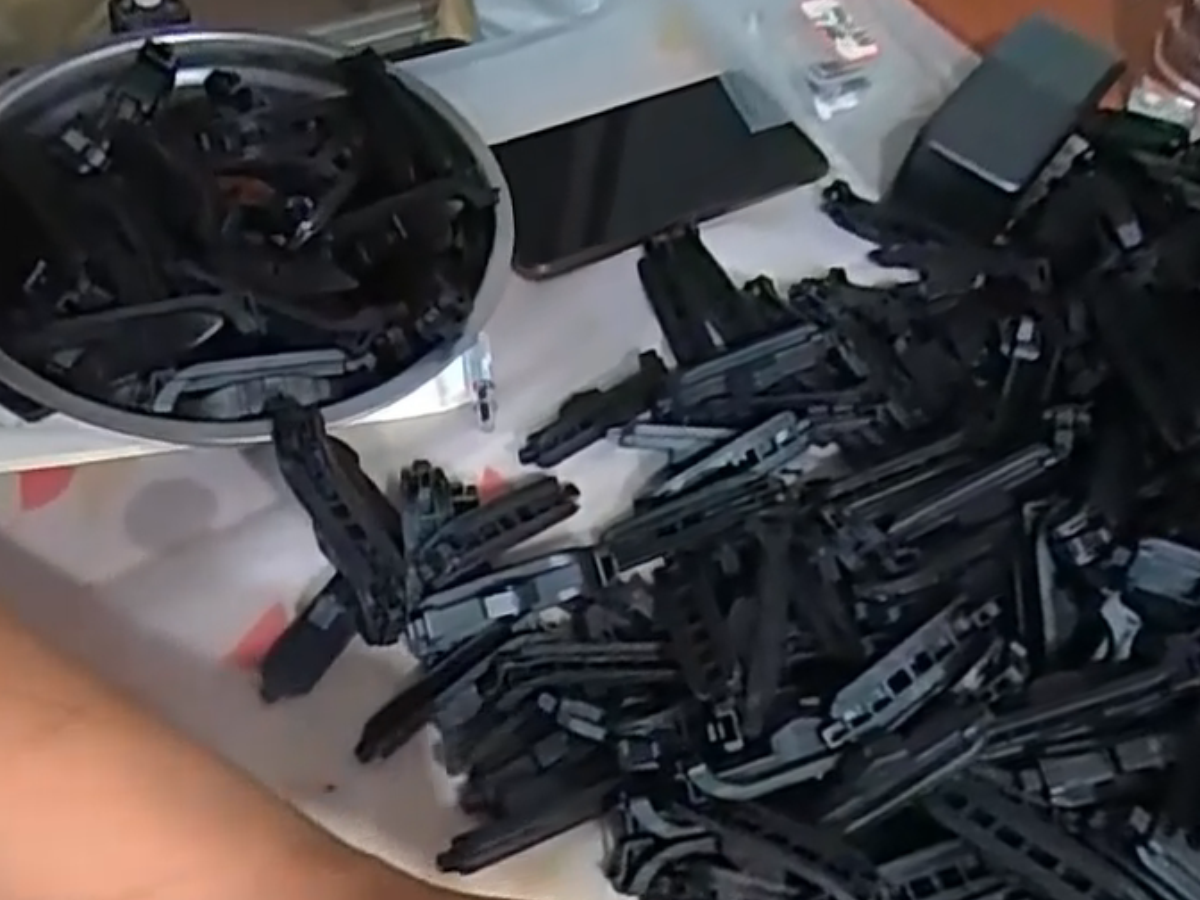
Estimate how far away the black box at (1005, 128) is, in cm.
53.3
